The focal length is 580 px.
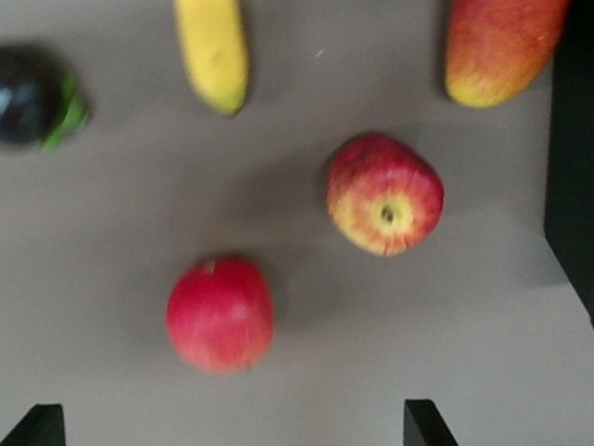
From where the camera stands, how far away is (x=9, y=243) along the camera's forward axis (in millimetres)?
412

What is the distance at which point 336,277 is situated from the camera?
0.444 metres

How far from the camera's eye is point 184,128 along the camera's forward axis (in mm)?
375

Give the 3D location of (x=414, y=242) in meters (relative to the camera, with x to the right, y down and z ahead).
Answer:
(0.072, 0.012, 0.358)

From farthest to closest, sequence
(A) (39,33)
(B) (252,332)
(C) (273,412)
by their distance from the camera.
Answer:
(C) (273,412)
(B) (252,332)
(A) (39,33)

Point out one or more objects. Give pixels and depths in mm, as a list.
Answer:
- apple (385, 196): 342 mm

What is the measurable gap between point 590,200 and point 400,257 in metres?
0.140

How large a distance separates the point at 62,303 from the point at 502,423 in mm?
401

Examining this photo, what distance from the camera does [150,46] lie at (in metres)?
0.346

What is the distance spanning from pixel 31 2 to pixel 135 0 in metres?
0.062

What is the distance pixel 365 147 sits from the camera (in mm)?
357

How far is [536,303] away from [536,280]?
0.073 ft

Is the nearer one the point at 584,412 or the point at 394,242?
the point at 394,242

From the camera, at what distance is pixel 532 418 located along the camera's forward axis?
0.538 metres

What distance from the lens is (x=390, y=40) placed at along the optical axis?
1.158ft

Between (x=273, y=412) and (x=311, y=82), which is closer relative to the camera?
(x=311, y=82)

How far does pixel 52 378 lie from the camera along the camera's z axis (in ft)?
1.584

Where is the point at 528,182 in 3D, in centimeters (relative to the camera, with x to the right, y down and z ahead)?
(16.3, -2.9, 41.2)
